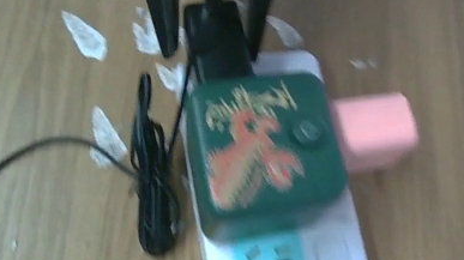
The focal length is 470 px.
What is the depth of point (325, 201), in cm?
17.8
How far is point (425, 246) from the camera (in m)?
0.28
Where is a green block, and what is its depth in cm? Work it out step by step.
Location: (263, 146)
Opposite edges: (192, 166), (336, 139)
Size in the image = √((336 − 192)² + (166 − 139)²) = 147 px
Physical size ≈ 5.6 cm
Distance from the camera = focal length × physical size ÷ size in the image = 470 × 5.6 ÷ 147 = 17.9 cm
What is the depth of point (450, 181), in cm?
29.5
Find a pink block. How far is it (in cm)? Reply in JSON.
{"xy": [378, 128], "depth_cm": 20.9}
